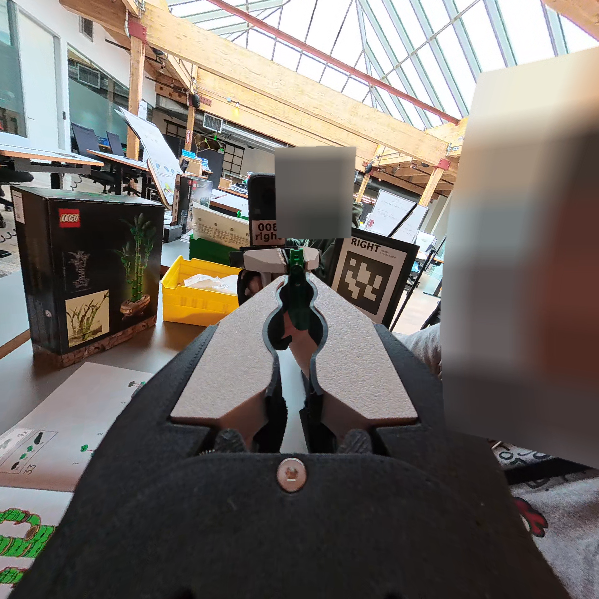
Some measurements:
Prompt: Tell me whether the set box at (87, 269) is closer to the camera than the open instruction booklet at (58, 431). Yes or no?
Response: No.

Prompt: the depth at the point at (214, 56) in mm? Just the number.
Response: 4951

Prompt: The set box at (87, 269) from the open instruction booklet at (58, 431), distance in mm? Just the number.
Response: 222

Prompt: If I drew a straight line from the point at (223, 334) to the point at (214, 56), how long would it be in mm? Just the number.
Response: 7022

